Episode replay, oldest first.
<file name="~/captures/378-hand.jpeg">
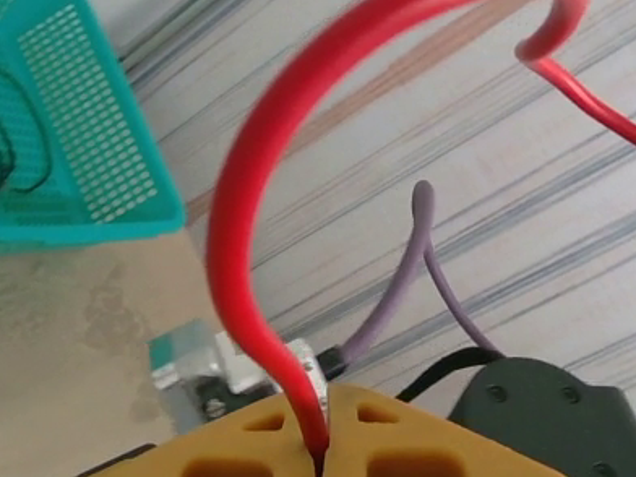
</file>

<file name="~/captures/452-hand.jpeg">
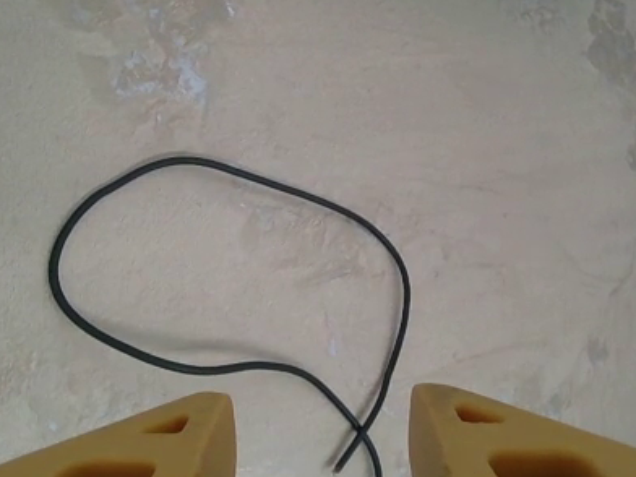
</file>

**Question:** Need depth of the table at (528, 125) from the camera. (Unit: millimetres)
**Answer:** The table at (528, 125) appears at a camera distance of 402 millimeters.

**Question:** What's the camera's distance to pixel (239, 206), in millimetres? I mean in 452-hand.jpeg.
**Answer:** Pixel (239, 206) lies at roughly 271 millimeters from the camera.

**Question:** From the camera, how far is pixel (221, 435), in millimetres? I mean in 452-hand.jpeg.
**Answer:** Pixel (221, 435) appears at a camera distance of 87 millimeters.

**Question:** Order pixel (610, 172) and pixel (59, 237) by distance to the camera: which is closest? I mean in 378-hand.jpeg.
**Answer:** Of pixel (610, 172) and pixel (59, 237), nearest the camera position is pixel (59, 237).

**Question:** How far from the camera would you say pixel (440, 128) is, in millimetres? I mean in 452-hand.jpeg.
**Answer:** Pixel (440, 128) is at a depth of 352 millimeters.

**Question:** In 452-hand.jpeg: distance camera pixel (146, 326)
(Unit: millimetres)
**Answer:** The z-distance from the camera to pixel (146, 326) is 241 millimeters.

